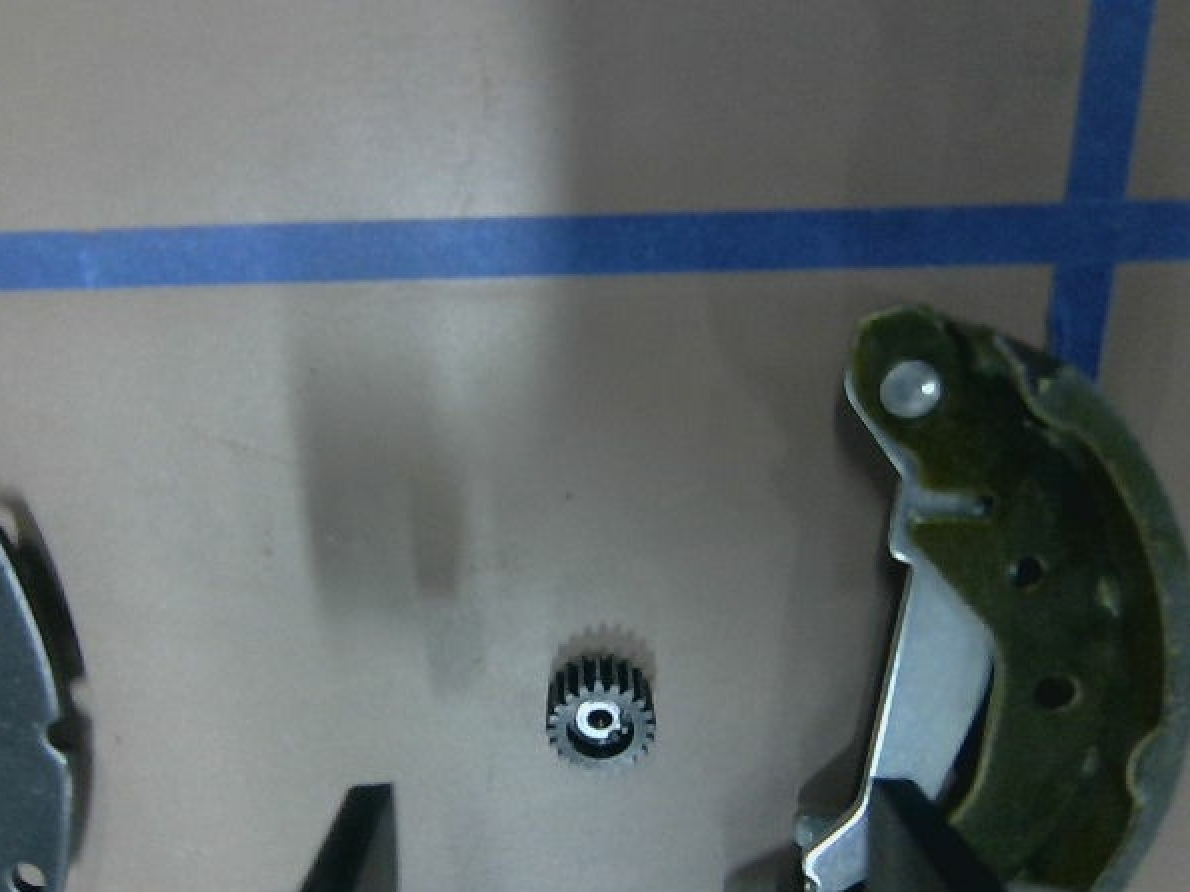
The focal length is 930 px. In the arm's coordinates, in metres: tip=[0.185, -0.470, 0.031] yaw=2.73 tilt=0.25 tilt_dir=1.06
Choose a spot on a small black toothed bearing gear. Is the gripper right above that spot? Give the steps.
Small black toothed bearing gear: at (601, 721)
Spot straight below the gripper: (621, 739)
Offset right in the picture: about -0.004 m
Offset up in the picture: about 0.002 m
Picture right, in the arm's axes = (cos(yaw), sin(yaw)) = (cos(2.73), sin(2.73)) = (-0.916, 0.400)
Picture up, in the arm's axes = (-sin(yaw), cos(yaw)) = (-0.400, -0.916)
Move = offset right * picture right + offset up * picture up = -0.004 * (-0.916, 0.400) + 0.002 * (-0.400, -0.916) = (0.003, -0.003) m
New position = tip + move = (0.185, -0.470) + (0.003, -0.003) = (0.188, -0.473) m
Length of the move = sqrt(0.003^2 + (-0.003)^2) = 0.004 m
Lined up (within 0.02 m)? 0.004 < 0.02, so yes
